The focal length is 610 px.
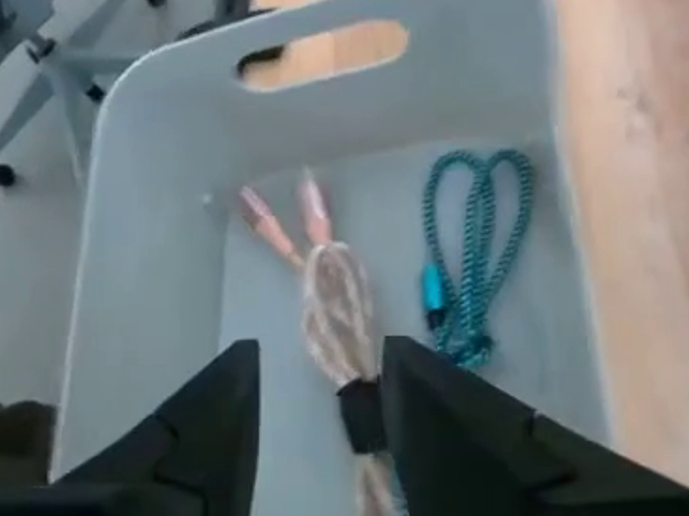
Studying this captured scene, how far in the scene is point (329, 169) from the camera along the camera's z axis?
0.246m

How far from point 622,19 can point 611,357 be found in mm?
125

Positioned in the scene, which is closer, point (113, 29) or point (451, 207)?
point (451, 207)

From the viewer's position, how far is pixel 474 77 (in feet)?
0.660

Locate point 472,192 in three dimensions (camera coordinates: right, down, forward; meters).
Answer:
(0.044, -0.023, 0.224)

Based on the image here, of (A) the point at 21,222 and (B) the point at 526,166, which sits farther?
(A) the point at 21,222

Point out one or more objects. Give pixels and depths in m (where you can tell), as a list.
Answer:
- teal cable (466,276)
- grey tray (149,197): 0.202 m
- pale braided cable (335,321)

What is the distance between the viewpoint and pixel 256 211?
247 mm

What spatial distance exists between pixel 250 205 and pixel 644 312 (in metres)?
0.144

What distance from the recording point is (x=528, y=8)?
0.164 m

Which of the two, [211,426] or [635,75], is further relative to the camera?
[635,75]

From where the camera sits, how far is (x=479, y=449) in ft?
0.231

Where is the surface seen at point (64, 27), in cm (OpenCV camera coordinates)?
(-79.6, -65.9, 162.1)

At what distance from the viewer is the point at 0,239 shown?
1.457 meters

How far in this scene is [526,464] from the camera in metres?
0.065

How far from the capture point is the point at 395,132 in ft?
0.756

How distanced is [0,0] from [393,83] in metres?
1.027

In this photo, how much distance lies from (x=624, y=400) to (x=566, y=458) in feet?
0.470
